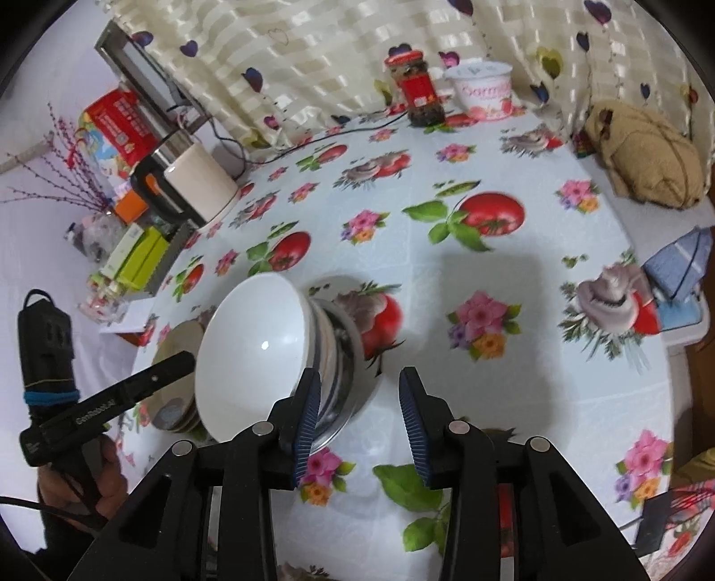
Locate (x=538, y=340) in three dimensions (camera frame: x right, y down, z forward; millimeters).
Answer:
(127, 25, 161)

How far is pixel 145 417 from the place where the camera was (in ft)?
1.04

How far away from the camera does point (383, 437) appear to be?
0.18m

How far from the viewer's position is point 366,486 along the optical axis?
0.16 meters

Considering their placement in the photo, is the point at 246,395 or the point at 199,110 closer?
the point at 246,395

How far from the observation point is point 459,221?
0.25m

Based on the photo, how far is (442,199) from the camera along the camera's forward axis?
10.71 inches

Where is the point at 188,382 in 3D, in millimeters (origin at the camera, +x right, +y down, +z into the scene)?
(-191, 89, 262)

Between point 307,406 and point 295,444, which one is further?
point 307,406

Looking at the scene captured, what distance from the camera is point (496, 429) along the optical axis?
5.75 inches

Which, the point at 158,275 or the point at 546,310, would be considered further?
the point at 158,275

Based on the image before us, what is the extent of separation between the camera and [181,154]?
0.43 meters

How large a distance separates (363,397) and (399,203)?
0.21m

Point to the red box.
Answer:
(121, 121)

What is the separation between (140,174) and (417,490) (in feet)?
2.06

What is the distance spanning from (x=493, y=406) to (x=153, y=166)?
0.66 meters

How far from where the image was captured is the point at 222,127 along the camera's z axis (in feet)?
1.62

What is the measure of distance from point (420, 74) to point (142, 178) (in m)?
0.53
